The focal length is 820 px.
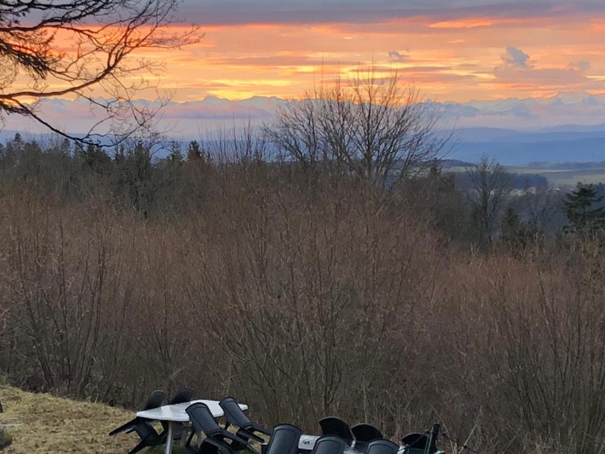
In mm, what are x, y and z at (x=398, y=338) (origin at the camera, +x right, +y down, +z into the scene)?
(1803, 2084, 15460)

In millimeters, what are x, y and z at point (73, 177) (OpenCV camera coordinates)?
(-8233, -1773, 29766)

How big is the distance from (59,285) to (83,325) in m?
0.89

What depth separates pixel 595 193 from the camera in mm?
51507

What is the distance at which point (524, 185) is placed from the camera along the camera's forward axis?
6498cm

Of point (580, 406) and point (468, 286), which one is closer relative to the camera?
point (580, 406)

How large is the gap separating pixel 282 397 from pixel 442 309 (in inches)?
198

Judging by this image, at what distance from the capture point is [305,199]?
15.1 metres

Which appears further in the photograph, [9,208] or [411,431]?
[9,208]

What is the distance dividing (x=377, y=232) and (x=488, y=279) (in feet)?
12.5

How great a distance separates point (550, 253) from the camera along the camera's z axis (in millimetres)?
15993

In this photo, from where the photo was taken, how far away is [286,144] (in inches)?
839

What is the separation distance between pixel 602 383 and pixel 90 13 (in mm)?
11853

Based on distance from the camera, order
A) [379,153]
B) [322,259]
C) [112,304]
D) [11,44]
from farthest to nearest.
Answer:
1. [379,153]
2. [112,304]
3. [322,259]
4. [11,44]

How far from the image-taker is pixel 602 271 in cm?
1479

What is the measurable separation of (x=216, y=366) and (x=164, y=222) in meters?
5.90

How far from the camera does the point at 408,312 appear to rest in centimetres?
1562

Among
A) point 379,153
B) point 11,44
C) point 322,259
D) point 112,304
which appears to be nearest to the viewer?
point 11,44

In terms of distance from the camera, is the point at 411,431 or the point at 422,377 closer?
the point at 411,431

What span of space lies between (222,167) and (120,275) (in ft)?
10.4

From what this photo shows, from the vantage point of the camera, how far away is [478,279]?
19.1 meters

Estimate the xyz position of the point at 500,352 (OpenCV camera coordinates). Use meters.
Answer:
(3.93, 2.50, 16.35)

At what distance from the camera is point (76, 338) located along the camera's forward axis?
51.7 feet
